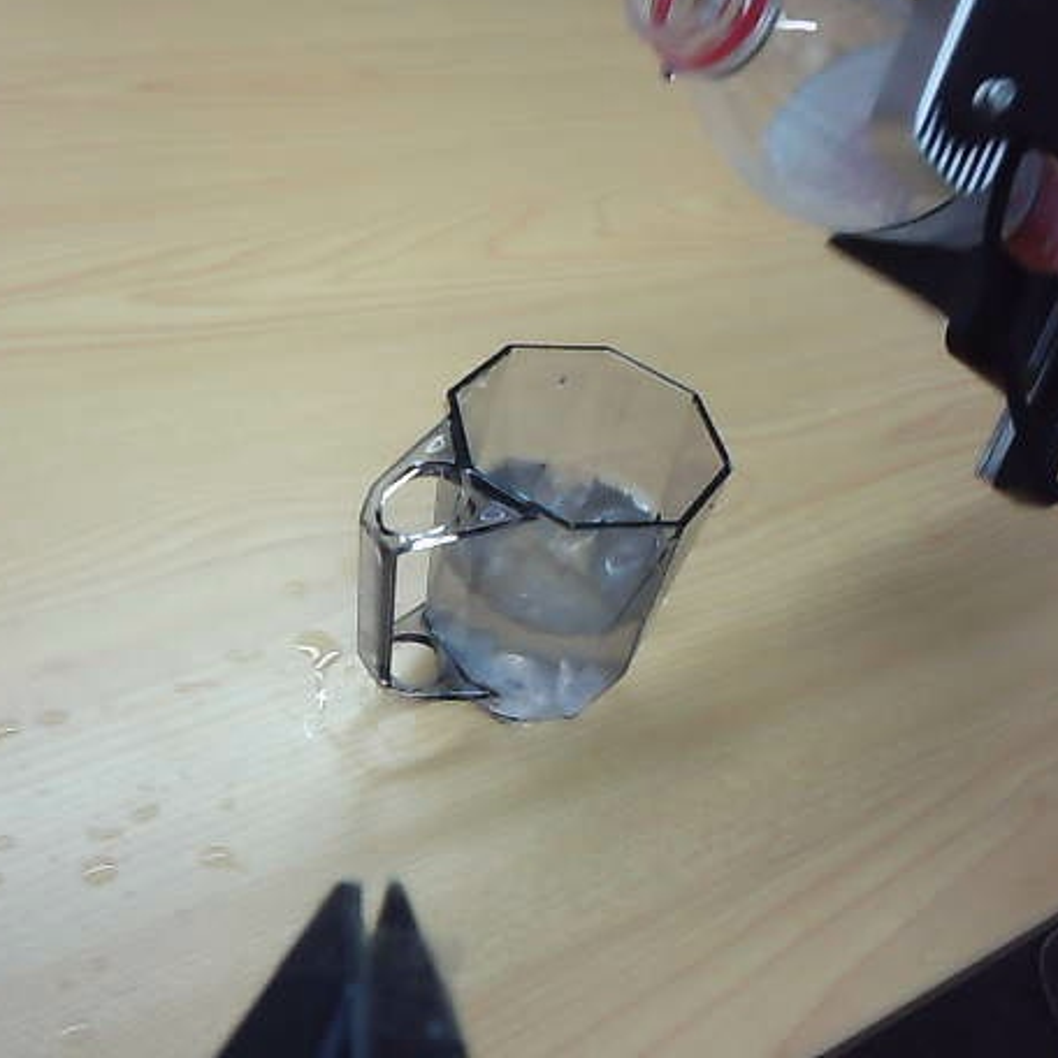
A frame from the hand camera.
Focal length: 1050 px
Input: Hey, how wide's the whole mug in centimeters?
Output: 8.9 cm
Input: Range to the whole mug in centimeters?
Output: 34.6 cm
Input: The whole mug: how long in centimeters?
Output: 13.0 cm
